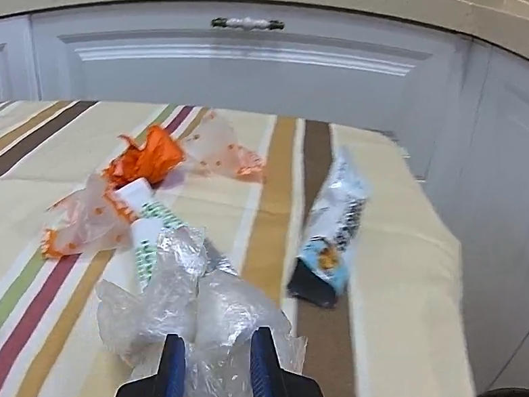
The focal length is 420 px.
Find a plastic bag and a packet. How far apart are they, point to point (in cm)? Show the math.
Plastic bag: at (212, 150), depth ≈ 31.7 cm
Packet: at (325, 255), depth ≈ 20.8 cm
Gap in the image plane ≈ 9.8 cm
Depth gap = 31.7 - 20.8 = 10.9 cm
Distance = √(gap in the image plane² + depth gap²) = √(9.8² + 10.9²) = 14.7 cm
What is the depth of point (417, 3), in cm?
54.9
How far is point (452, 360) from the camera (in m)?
0.179
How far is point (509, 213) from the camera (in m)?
0.530
